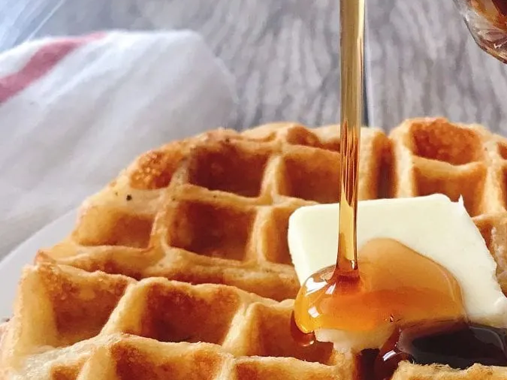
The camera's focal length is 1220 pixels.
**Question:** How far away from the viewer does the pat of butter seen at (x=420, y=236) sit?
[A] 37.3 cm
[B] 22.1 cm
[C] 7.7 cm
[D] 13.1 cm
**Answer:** B

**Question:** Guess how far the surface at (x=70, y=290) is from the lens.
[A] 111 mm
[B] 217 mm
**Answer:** B

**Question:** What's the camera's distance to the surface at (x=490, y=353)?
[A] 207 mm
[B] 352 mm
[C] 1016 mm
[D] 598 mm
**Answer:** A

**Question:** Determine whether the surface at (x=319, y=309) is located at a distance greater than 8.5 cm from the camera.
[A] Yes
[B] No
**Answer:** A

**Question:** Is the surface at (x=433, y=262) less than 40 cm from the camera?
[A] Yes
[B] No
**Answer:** A

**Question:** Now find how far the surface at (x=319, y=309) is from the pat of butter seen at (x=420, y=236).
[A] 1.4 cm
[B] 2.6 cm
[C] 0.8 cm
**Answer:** B

